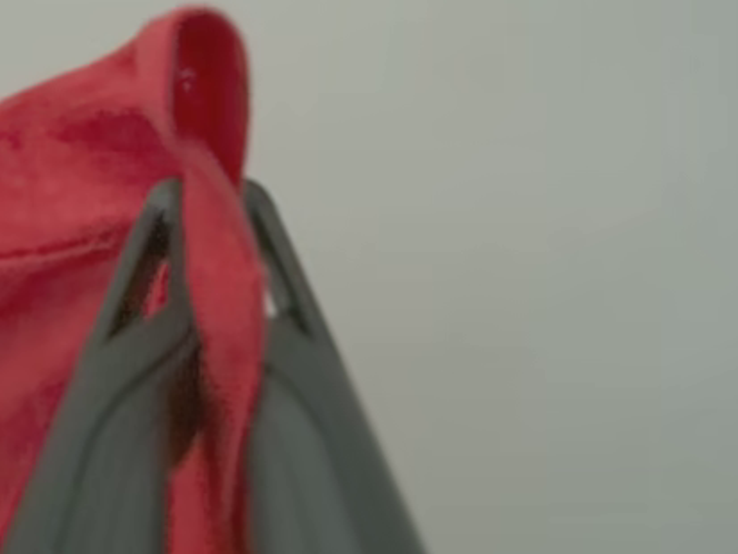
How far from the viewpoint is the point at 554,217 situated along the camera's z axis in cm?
39.8

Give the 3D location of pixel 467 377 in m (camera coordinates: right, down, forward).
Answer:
(0.042, 0.044, 0.416)

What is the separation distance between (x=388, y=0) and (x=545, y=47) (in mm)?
70

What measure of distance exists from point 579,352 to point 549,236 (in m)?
0.053

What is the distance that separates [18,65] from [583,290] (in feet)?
0.922

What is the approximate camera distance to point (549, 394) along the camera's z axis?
1.363 feet

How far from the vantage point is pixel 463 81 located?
38.9 cm

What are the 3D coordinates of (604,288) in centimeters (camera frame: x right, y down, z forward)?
(9.9, 0.3, 40.3)

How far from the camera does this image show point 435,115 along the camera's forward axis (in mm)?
392

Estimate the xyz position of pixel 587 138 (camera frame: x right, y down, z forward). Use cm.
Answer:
(9.1, -6.0, 39.1)

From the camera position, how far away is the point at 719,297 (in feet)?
1.314

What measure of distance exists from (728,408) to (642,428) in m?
0.035

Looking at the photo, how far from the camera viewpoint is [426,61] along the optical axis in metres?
0.388

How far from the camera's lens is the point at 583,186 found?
39.4cm

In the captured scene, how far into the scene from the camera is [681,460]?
0.418m

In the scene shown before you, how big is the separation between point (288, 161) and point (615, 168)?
140 millimetres

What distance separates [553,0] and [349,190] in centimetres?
11.9

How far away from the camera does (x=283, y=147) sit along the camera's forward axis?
1.311 ft
